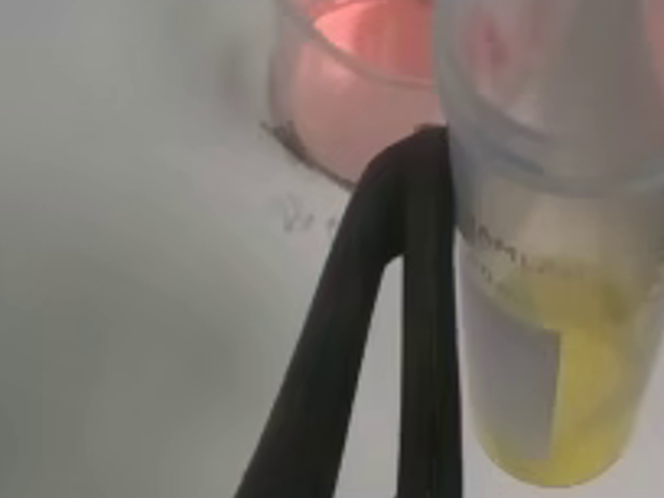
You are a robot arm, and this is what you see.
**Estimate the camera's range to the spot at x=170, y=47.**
Maybe 35.9 cm.

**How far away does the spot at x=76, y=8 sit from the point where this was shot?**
It's about 36.1 cm away.

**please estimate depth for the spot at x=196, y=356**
The depth is 33.8 cm.

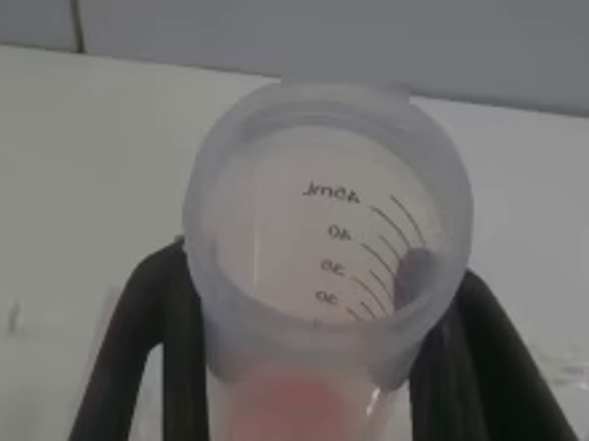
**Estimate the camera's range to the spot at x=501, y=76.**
Maybe 41.7 cm.

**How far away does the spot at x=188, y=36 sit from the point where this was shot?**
It's about 42.0 cm away.

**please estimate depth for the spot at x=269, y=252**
The depth is 12.3 cm.

